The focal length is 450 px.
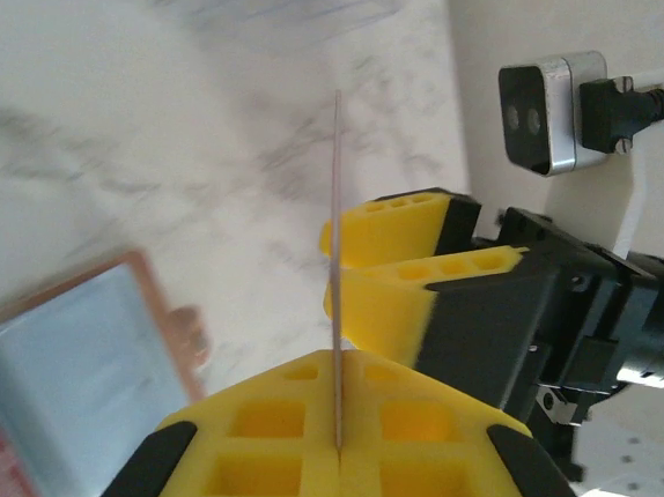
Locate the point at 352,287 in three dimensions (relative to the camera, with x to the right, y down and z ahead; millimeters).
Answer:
(6, 12, 144)

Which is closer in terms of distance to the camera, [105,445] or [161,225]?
[105,445]

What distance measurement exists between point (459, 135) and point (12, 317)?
525mm

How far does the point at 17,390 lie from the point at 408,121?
0.406m

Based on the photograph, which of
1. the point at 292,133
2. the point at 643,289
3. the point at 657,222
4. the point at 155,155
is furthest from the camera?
the point at 657,222

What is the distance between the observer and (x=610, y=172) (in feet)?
0.530

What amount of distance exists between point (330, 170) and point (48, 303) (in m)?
0.228

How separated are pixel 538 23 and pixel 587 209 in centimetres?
51.2

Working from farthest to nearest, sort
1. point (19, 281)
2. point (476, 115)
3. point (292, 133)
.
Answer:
point (476, 115) > point (292, 133) > point (19, 281)

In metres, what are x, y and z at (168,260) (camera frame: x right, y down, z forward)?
(-0.091, 0.007, 0.252)

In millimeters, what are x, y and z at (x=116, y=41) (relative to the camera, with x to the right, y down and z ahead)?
(-111, -107, 229)

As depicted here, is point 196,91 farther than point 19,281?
Yes

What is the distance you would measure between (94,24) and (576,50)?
0.558 metres

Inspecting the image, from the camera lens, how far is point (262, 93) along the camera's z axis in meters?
0.309

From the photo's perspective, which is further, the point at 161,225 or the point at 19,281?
the point at 161,225

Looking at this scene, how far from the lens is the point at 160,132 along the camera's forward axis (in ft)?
0.816

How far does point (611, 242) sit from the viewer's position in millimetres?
164

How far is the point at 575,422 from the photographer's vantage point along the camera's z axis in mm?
161

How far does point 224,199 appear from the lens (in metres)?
0.284

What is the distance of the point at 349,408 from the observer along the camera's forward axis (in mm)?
69

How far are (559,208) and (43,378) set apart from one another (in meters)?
0.228

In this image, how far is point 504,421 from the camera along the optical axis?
6.5 cm

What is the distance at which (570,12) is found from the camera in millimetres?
547
